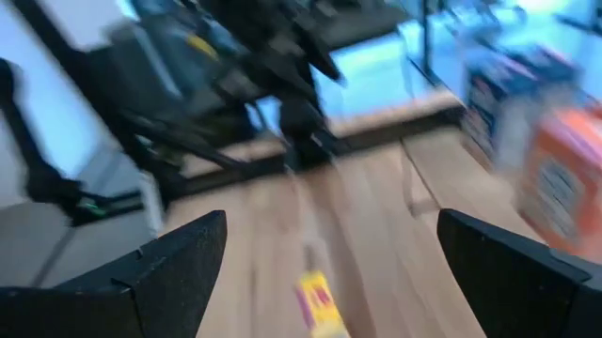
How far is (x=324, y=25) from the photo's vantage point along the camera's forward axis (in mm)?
383

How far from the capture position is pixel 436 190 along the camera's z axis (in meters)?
0.573

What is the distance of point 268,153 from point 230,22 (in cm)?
46.2

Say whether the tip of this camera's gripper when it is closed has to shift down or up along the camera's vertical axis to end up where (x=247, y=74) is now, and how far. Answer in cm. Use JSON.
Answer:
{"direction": "up", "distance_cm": 12.2}

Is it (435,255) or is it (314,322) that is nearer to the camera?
(314,322)

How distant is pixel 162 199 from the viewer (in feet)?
2.493

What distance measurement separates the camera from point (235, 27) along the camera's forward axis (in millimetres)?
338

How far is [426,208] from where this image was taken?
55.5cm

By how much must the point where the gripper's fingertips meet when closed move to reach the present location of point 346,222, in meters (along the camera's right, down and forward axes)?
(0.066, 0.082, 0.472)

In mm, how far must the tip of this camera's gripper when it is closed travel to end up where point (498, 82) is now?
314

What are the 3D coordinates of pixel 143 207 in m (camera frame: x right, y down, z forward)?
(-0.414, 0.098, 0.770)

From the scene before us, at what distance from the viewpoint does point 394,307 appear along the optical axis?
440 millimetres

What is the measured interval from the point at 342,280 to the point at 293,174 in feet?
0.995

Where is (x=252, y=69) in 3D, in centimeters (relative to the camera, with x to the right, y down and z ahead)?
(-5.8, -10.8, 32.6)

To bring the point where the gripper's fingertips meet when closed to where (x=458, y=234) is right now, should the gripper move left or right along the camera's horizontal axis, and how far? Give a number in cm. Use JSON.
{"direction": "right", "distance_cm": 3.6}

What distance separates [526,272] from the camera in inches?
2.66

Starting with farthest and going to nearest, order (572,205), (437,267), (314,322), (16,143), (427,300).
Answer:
(16,143) → (437,267) → (427,300) → (314,322) → (572,205)

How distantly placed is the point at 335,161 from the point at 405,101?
28.1 cm

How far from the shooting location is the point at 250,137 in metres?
0.922

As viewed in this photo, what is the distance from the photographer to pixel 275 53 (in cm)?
33.4

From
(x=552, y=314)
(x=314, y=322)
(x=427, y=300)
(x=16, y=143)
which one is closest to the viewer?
(x=552, y=314)

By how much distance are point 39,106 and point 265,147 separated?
9.458 ft

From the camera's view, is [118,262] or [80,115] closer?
[118,262]

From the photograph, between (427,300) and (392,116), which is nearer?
(427,300)

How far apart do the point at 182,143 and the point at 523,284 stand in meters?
0.687

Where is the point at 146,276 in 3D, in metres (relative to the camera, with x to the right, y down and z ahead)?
(-0.034, 0.022, 0.063)

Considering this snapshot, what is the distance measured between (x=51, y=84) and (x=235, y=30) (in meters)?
3.296
